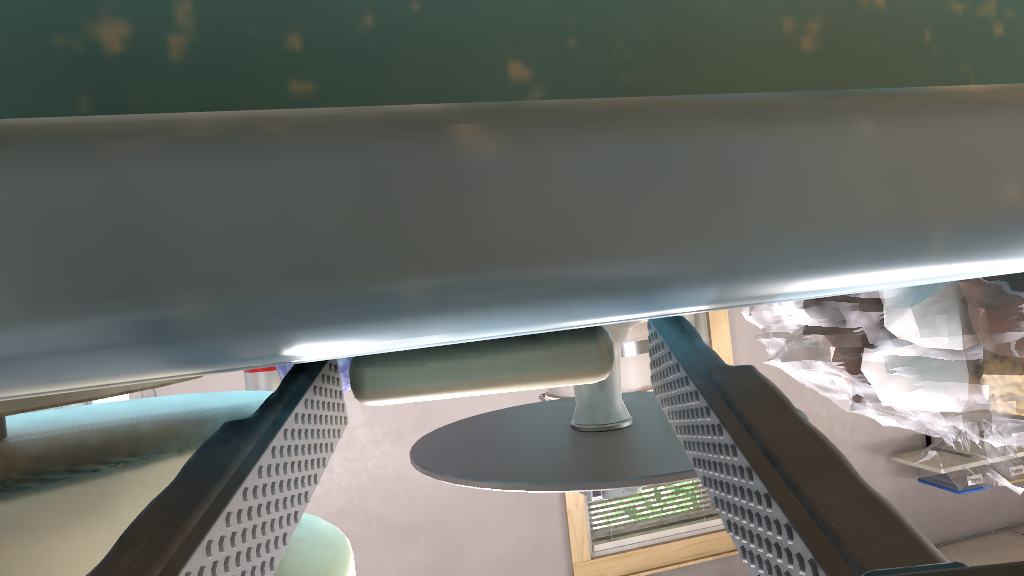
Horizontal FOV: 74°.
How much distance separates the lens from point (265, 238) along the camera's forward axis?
12.2cm

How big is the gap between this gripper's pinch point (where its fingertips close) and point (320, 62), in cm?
10.8

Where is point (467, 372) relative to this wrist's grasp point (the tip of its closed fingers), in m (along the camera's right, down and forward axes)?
(-0.006, -0.003, -0.034)

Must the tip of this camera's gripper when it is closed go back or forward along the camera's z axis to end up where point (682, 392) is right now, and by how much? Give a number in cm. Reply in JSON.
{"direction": "back", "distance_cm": 4.1}

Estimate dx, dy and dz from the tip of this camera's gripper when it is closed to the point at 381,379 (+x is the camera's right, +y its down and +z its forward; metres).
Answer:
(-0.028, -0.002, -0.033)

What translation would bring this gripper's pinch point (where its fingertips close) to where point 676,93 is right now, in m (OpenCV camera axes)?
(0.063, -0.093, 0.032)

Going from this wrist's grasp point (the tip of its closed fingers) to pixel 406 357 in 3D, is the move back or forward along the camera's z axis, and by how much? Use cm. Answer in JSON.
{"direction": "back", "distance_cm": 3.3}

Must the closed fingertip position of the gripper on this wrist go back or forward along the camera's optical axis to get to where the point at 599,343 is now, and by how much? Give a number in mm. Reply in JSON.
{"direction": "back", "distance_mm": 34}

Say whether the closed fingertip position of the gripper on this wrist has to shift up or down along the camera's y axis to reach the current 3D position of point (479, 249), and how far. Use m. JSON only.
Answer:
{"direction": "up", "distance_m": 0.032}

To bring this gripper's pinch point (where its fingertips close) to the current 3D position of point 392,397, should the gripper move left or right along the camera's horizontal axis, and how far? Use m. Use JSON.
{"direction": "left", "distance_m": 0.026}

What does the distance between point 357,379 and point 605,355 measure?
0.209 ft

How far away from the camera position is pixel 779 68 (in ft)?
0.818

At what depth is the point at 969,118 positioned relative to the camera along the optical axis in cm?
16.5

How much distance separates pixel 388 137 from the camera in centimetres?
13.0

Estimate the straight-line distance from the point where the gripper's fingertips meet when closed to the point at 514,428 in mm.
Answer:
496

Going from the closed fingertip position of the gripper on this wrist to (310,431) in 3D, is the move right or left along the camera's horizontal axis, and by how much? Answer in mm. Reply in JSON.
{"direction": "left", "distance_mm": 46}

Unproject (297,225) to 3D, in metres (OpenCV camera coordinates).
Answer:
(-0.039, -0.011, 0.124)

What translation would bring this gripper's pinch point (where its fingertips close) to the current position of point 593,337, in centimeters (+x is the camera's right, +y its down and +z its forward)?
(2.6, -1.2, -3.4)
